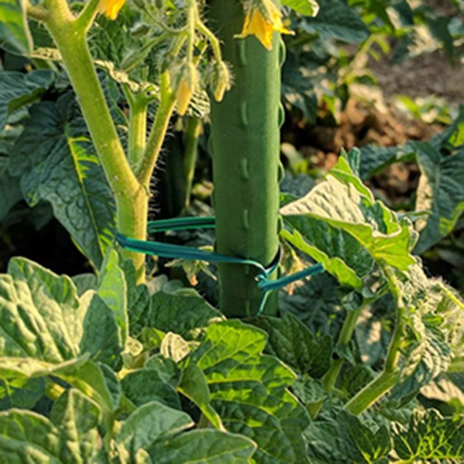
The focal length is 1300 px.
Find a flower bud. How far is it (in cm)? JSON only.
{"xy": [186, 87], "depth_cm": 35.4}
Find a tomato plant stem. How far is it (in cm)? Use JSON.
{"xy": [101, 125], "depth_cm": 39.5}
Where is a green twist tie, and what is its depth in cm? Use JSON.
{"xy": [211, 256], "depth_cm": 42.3}
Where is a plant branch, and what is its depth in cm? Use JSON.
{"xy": [390, 362], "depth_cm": 41.1}
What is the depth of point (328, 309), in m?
0.528
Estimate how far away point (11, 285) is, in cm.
35.8
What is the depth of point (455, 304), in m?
0.417
